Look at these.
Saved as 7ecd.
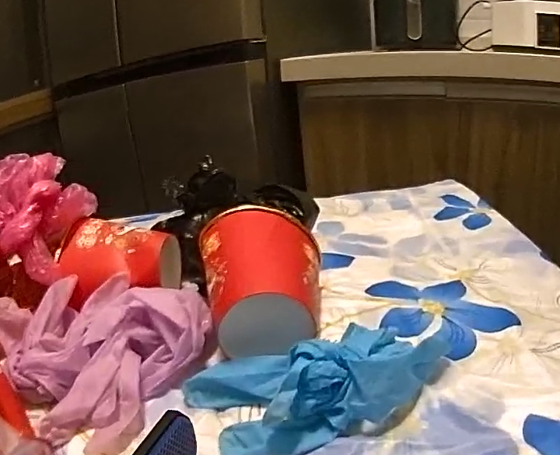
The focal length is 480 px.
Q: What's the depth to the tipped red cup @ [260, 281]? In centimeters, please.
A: 23.7 cm
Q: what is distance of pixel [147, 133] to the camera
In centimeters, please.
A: 107.3 cm
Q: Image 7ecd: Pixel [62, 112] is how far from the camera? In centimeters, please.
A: 123.1 cm
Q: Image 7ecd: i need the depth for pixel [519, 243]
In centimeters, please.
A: 39.3 cm
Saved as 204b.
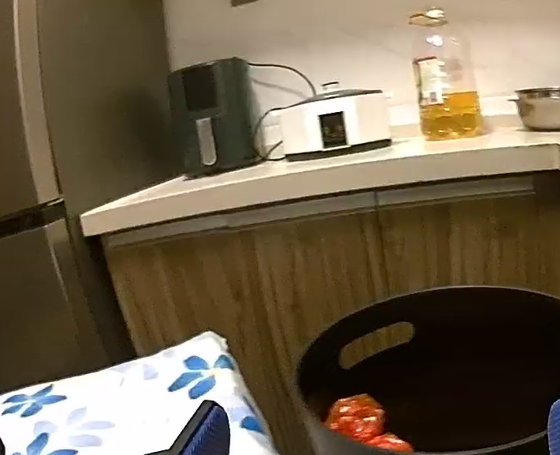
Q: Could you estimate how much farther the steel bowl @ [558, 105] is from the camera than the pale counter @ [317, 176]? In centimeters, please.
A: 13.3 cm
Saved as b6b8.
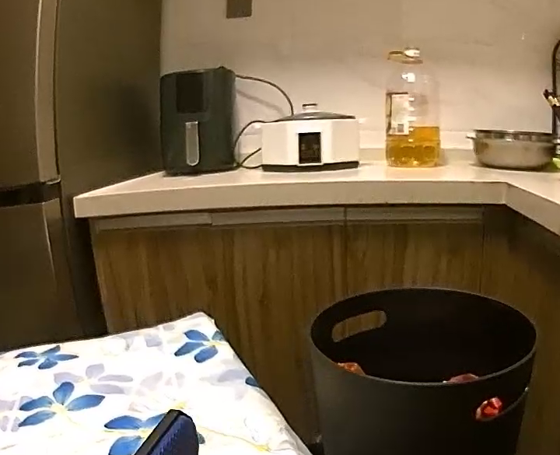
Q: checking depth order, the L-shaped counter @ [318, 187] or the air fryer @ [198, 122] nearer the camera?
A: The L-shaped counter
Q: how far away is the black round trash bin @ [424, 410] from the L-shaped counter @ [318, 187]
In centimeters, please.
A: 67.8 cm
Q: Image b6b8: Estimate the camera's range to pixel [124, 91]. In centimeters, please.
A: 130.6 cm
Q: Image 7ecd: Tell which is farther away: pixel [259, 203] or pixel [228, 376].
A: Pixel [259, 203]
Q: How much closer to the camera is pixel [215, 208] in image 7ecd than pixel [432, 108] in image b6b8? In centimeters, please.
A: 88.4 cm
